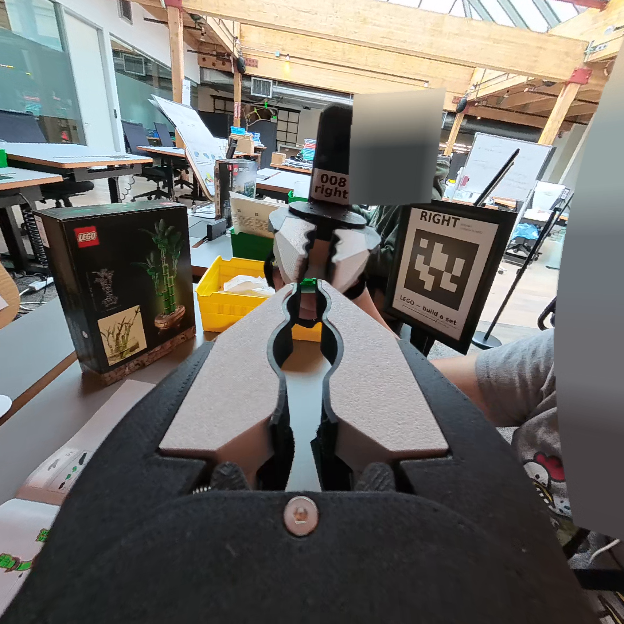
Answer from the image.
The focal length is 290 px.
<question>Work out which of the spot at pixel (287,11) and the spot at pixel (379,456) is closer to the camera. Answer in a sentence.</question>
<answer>The spot at pixel (379,456) sits closer.</answer>
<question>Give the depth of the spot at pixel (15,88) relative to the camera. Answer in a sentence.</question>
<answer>I'd estimate 389.6 cm.</answer>
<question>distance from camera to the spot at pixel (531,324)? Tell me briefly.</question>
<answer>About 267.9 cm from the camera.</answer>
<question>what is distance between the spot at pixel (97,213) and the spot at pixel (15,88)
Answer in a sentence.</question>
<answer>They're about 586.2 cm apart.</answer>
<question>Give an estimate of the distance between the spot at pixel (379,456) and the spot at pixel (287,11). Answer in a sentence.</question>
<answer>The distance is about 694.7 cm.</answer>
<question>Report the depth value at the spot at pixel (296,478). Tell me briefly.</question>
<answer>Looks like 38.7 cm.</answer>
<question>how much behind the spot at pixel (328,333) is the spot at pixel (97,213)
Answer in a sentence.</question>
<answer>That's about 27.9 cm.</answer>
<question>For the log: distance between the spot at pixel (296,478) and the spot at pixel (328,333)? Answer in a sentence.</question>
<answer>The distance is about 35.4 cm.</answer>
